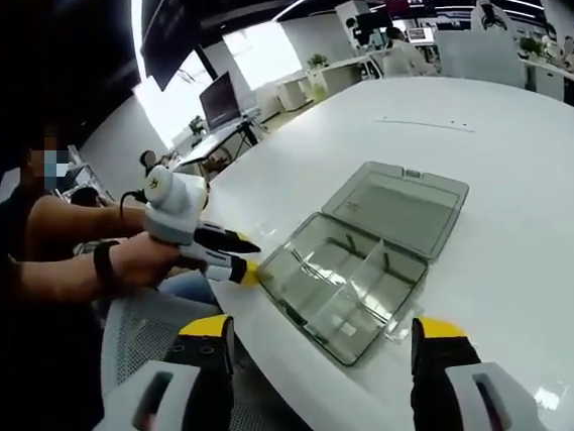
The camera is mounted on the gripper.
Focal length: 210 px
**Question:** Tell me how far into the scene pixel (215, 205) sits, measured from the camera.
**Answer:** 59.0 cm

**Question:** Which is nearest the camera out of pixel (429, 225) and pixel (293, 218)?
**Answer:** pixel (429, 225)

**Question:** Okay, how far behind pixel (453, 281) does pixel (446, 165) sit?
**Answer:** 11.7 cm

**Question:** i need the depth for pixel (425, 205)
**Answer:** 22.1 cm

**Question:** Say whether pixel (262, 271) is located less than 10 cm from the camera that shot this. Answer yes or no.
**Answer:** no

**Question:** If you measured straight from pixel (425, 205) to pixel (446, 165) with a ruler, what would you get?
**Answer:** 14.0 cm

